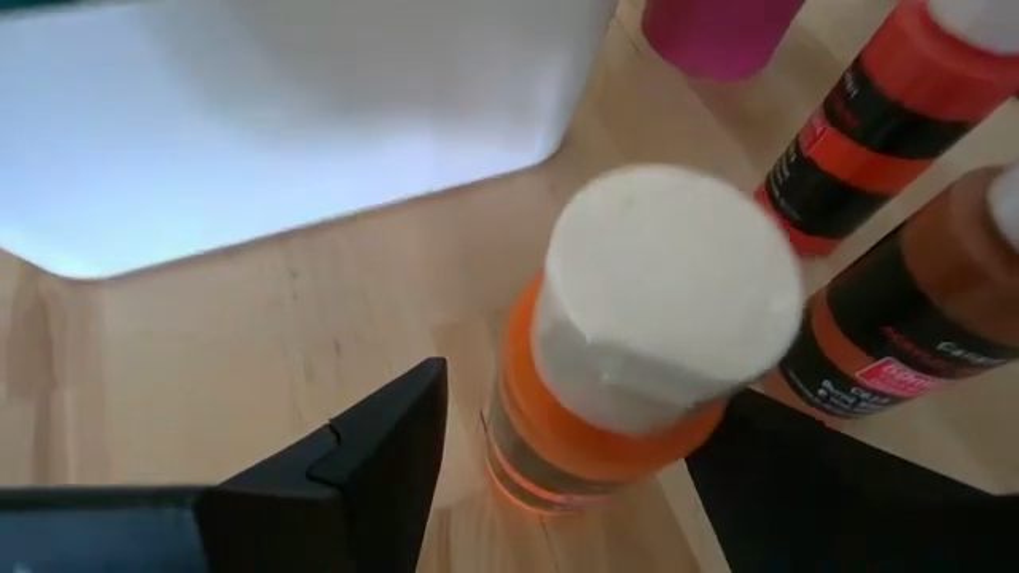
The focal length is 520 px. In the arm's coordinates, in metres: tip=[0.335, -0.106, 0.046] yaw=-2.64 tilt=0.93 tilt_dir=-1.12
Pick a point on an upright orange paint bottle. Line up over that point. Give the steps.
Upright orange paint bottle: at (637, 341)
Spot straight below the gripper: (561, 380)
Error right in the picture ≈ -0.002 m
Error up in the picture ≈ -0.021 m, after correcting for the viewing angle (in raw pixels, the point is above the landing spot)
Picture right, in the arm's axes = (cos(yaw), sin(yaw)) = (cos(-2.64), sin(-2.64)) = (-0.877, -0.481)
Picture up, in the arm's axes = (-sin(yaw), cos(yaw)) = (0.481, -0.877)
Move = error right × picture right + error up × picture up = -0.002 × (-0.877, -0.481) + (-0.021) × (0.481, -0.877) = (-0.008, 0.019) m
Goal = tip + move = (0.335, -0.106) + (-0.008, 0.019) = (0.327, -0.087) m
Distance to move = √((-0.008)² + 0.019²) = 0.021 m
Already lined up (within 0.02 m)? 0.021 ≥ 0.02, so no
